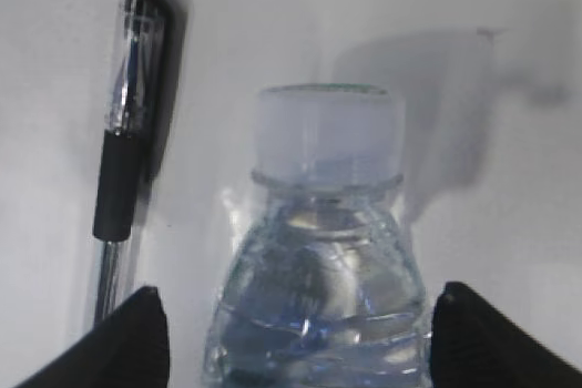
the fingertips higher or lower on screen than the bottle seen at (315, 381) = higher
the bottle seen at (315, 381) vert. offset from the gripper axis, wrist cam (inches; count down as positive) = +1.3
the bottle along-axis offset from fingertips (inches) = 0.4
